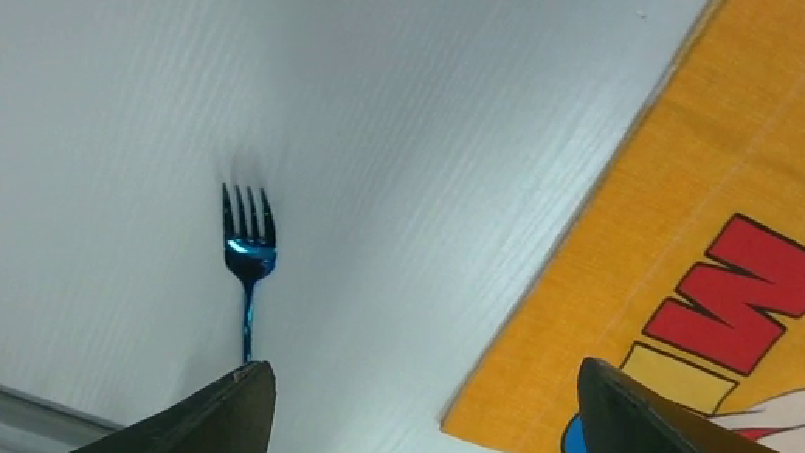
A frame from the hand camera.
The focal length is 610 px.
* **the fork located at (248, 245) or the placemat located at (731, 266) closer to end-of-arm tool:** the fork
